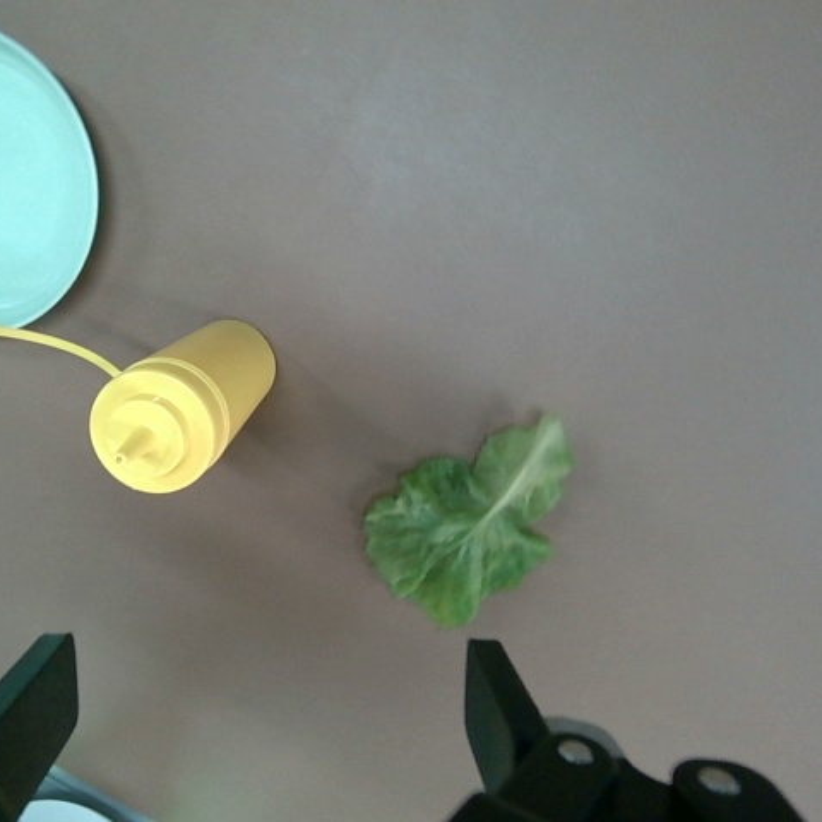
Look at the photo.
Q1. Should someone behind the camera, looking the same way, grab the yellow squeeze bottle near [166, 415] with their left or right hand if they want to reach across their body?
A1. right

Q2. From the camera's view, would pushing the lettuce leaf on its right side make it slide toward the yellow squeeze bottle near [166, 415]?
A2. yes

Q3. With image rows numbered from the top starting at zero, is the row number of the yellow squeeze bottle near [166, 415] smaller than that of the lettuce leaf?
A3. yes

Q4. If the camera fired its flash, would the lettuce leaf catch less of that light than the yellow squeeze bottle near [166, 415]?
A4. yes

